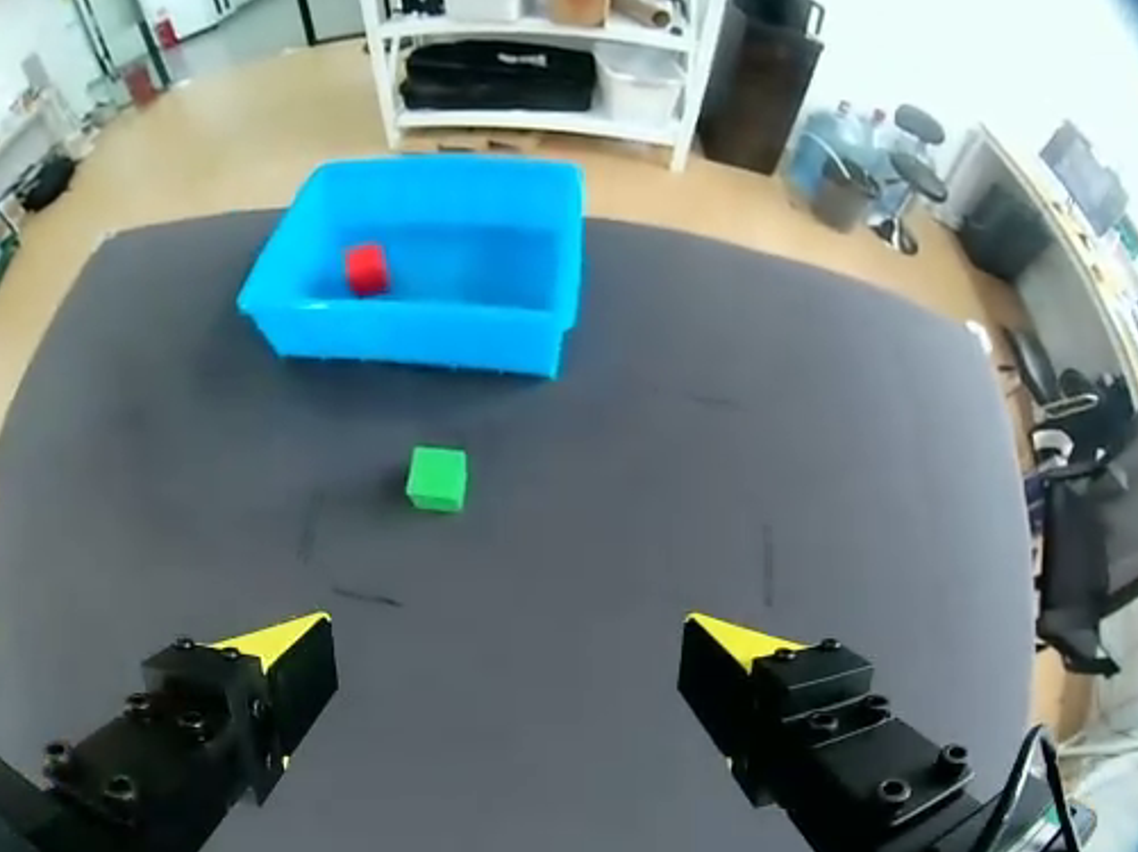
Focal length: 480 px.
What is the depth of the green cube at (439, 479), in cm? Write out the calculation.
Real span ≈ 3.7 cm
Opposite edges: (405, 479), (469, 479)
Span in pixels = 469 − 405 = 64 px
Depth = focal length × real span ÷ span in pixels = 480 × 3.7 ÷ 64 = 27.8 cm
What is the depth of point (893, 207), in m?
1.388
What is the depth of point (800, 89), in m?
1.143
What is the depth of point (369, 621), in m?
0.270
